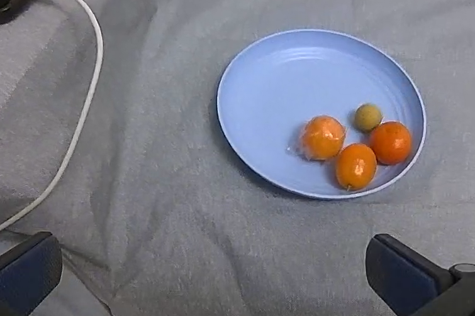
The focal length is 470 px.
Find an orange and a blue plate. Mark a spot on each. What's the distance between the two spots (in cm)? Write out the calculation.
Orange: pixel (389, 142), depth ≈ 38.6 cm
Blue plate: pixel (291, 77), depth ≈ 46.1 cm
Offset in the image plane ≈ 9.7 cm
Depth offset = 46.1 - 38.6 = 7.5 cm
Distance = √(offset in the image plane² + depth offset²) = √(9.7² + 7.5²) = 12.3 cm
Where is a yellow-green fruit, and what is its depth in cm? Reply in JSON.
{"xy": [368, 117], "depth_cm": 41.1}
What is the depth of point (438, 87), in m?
0.46
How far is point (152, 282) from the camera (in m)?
0.35
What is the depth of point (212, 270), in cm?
35.6
